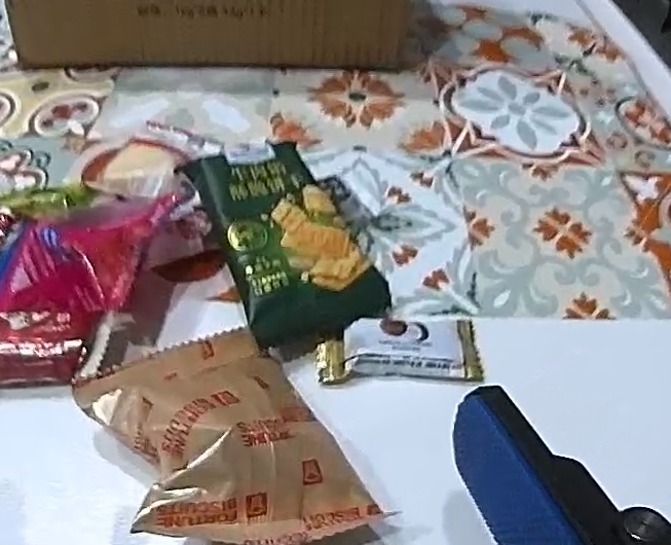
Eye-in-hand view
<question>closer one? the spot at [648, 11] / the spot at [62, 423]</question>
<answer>I'd say the spot at [62, 423].</answer>
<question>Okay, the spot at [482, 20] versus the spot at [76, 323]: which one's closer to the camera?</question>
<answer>The spot at [76, 323] sits closer.</answer>
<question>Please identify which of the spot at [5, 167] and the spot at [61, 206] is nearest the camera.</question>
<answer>Should be the spot at [61, 206].</answer>
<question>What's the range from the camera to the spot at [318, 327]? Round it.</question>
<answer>It's about 0.22 m away.</answer>
